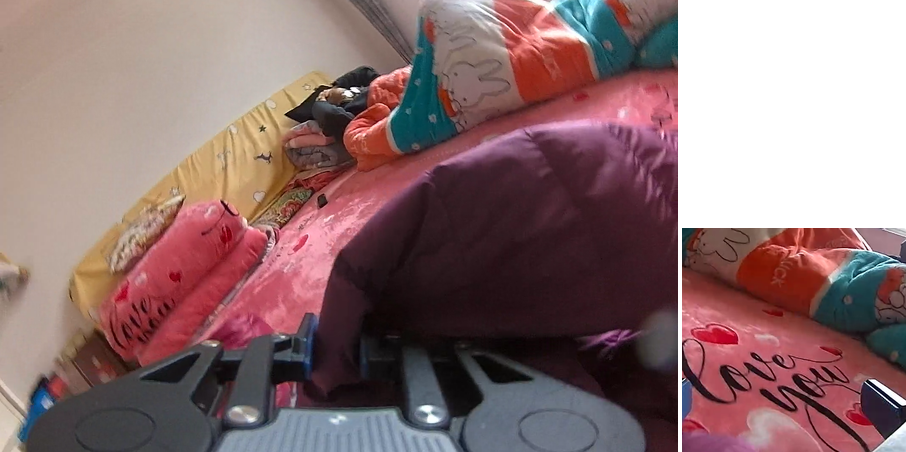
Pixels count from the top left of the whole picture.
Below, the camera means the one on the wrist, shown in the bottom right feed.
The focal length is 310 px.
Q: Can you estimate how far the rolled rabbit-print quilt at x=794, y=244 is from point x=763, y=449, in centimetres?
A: About 59.4 cm.
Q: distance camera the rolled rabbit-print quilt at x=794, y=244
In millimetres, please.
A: About 726 mm.
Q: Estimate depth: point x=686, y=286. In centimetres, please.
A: About 58.9 cm.
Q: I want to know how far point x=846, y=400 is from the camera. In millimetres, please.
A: About 337 mm.
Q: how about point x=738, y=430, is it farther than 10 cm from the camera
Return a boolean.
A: True
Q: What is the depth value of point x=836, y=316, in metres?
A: About 0.634 m.
